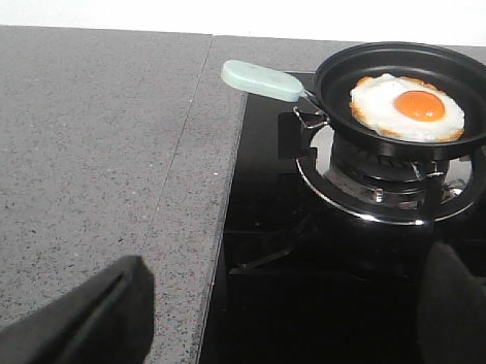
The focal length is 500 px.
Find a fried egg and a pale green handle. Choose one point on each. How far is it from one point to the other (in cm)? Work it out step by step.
Fried egg: at (403, 108), depth ≈ 42.2 cm
Pale green handle: at (250, 77), depth ≈ 37.9 cm
Difference in the image plane ≈ 12.5 cm
Depth difference = 42.2 − 37.9 = 4.3 cm
Total distance = √(difference in the image plane² + depth difference²) = √(12.5² + 4.3²) = 13.2 cm
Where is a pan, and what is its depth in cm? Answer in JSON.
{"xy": [462, 77], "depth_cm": 46.5}
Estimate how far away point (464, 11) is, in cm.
66.9
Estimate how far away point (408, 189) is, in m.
0.43
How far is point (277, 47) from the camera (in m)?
0.67
